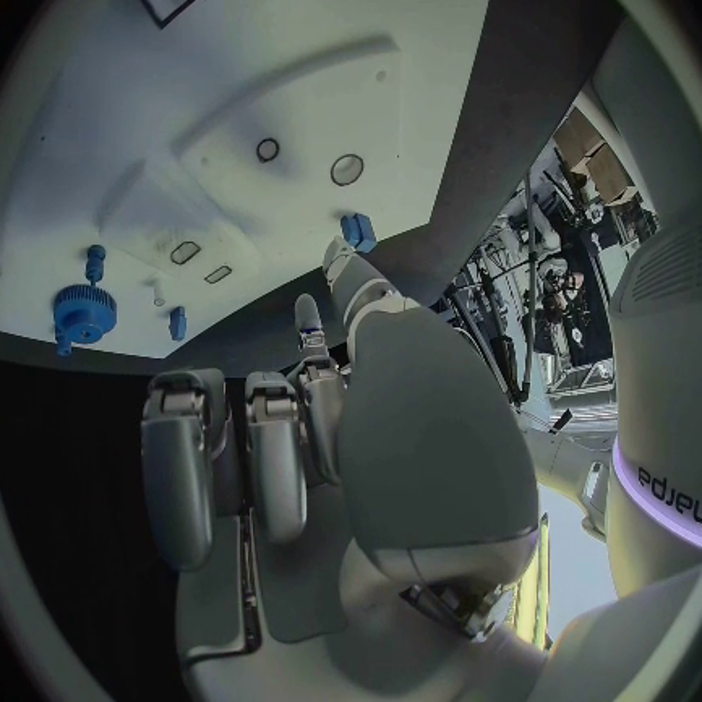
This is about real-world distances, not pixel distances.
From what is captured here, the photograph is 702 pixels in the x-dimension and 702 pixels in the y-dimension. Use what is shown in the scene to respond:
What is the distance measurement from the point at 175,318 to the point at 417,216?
0.26 metres

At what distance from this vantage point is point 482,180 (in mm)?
170

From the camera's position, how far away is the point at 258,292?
224 millimetres

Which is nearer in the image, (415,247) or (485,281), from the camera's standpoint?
(415,247)

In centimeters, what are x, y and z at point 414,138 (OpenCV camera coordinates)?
(3.9, -11.0, 11.1)

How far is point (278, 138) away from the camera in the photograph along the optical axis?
0.09 metres

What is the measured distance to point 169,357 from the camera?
10.64 inches

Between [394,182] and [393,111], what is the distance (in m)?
0.06

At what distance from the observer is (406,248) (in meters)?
0.26

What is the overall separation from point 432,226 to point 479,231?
0.11 meters

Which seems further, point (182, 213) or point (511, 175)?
point (511, 175)

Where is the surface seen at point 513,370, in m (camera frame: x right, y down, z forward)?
(0.486, 0.048, 0.545)

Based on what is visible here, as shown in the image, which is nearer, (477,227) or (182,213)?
(182,213)

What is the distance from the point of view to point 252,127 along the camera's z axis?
76 mm

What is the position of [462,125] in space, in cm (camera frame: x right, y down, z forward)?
(7.8, -12.9, 11.0)

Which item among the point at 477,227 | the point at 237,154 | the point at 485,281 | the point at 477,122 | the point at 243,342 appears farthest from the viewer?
the point at 485,281

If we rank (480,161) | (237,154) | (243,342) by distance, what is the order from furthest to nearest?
(243,342)
(480,161)
(237,154)

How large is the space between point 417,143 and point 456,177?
0.236 ft

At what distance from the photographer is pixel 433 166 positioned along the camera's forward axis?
0.14m

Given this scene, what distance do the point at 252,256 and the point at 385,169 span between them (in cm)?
11.7

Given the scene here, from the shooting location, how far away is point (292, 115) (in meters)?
0.08

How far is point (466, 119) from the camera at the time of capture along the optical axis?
105mm

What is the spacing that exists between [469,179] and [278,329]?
1.069ft
